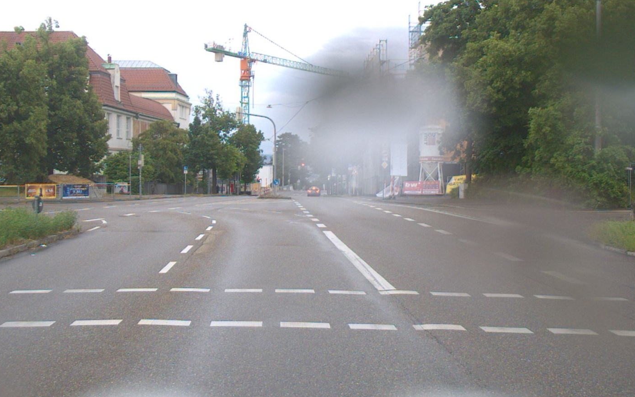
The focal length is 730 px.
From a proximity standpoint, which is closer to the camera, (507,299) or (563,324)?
(563,324)

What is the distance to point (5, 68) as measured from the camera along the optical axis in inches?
1907

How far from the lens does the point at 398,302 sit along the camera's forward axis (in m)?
9.13

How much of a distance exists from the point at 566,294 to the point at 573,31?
29.2 meters

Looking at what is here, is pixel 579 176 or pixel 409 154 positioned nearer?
pixel 579 176

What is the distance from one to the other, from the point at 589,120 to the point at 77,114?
38.3 m

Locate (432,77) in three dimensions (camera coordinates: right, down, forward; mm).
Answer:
(8279, -8275, 52896)

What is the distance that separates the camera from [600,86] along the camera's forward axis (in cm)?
3460

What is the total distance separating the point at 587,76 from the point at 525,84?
3.58 m

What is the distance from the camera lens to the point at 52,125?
57295 mm

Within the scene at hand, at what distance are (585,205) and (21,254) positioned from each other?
26.5m

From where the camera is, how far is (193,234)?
1908 centimetres

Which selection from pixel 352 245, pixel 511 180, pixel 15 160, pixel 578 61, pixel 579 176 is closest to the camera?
pixel 352 245

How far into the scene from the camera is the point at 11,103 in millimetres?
48529

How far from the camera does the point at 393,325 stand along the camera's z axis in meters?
7.61

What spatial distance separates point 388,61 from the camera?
7464 cm

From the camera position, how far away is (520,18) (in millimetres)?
39446

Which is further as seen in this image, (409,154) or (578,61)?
(409,154)

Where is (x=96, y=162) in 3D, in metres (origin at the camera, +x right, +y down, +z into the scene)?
(-19.06, -2.93, 62.55)

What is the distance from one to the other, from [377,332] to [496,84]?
107 ft

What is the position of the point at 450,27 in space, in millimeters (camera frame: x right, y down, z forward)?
(8001, -9787, 44078)

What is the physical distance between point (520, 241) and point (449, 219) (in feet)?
27.8

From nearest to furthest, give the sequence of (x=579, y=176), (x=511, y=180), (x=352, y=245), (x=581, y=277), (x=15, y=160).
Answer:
1. (x=581, y=277)
2. (x=352, y=245)
3. (x=579, y=176)
4. (x=511, y=180)
5. (x=15, y=160)
